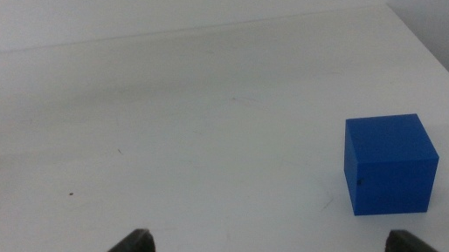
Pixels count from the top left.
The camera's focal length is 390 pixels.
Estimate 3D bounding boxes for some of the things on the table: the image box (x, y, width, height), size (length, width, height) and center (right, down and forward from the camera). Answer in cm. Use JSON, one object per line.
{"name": "blue cube", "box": [344, 114, 95, 101], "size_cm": [5.2, 4.8, 5.2], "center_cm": [11.5, 3.0, 27.8]}

